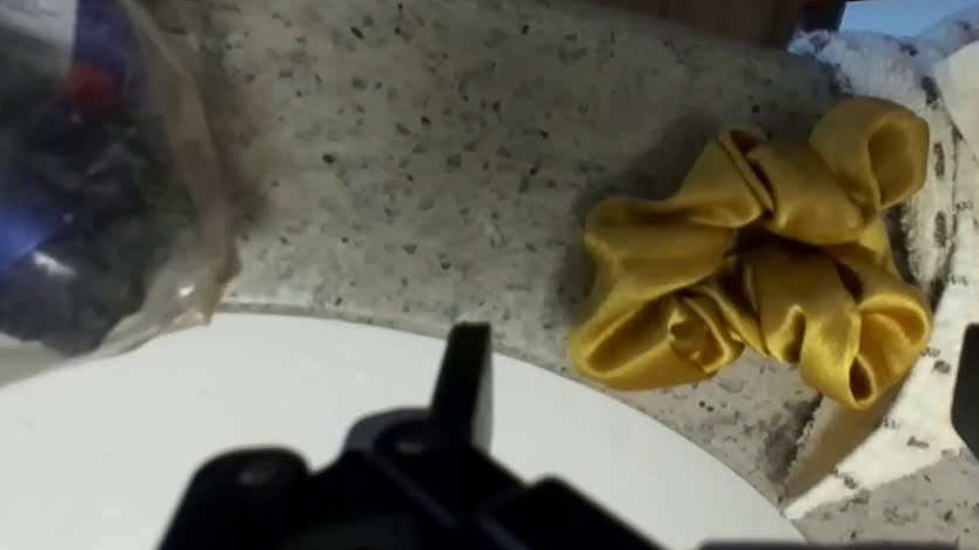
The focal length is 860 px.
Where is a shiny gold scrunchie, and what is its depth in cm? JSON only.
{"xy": [749, 262], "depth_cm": 23.2}
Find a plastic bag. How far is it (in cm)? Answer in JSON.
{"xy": [18, 245], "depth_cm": 16.5}
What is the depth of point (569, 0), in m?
0.230
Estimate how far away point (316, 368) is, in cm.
24.0
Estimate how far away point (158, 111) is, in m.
0.196
